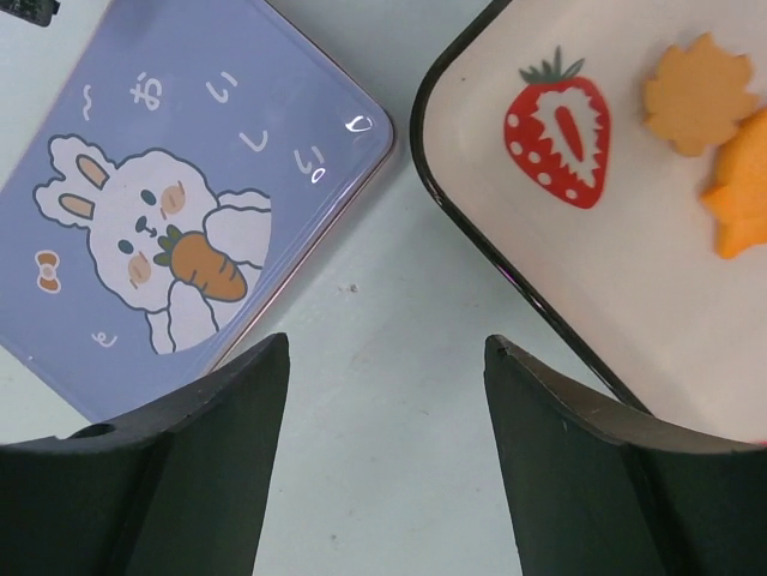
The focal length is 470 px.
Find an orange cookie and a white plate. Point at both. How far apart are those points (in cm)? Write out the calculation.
Orange cookie: pixel (743, 193), depth ≈ 19.1 cm
White plate: pixel (623, 276), depth ≈ 21.7 cm
Gap across the image ≈ 5.0 cm
Depth gap = 21.7 − 19.1 = 2.6 cm
Total distance = √(gap across the image² + depth gap²) = √(5.0² + 2.6²) = 5.6 cm
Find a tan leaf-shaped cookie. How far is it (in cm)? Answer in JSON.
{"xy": [698, 95], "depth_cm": 18.8}
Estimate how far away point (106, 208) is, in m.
0.191
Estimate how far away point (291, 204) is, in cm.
18.1
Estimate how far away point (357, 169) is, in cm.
17.9
